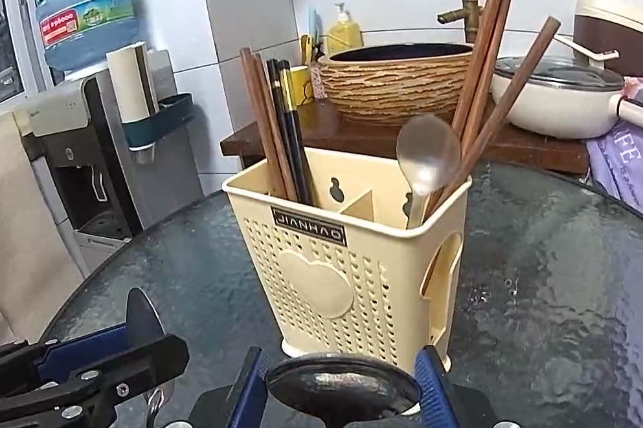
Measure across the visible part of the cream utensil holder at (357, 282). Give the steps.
True size ≈ 13.9 cm
Edge pixels: (247, 246), (458, 272)
Apparent size = √((458 - 247)² + (272 - 246)²) = 213 px
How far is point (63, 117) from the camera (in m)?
0.733
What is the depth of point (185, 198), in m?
1.052
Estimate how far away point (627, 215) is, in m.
0.429
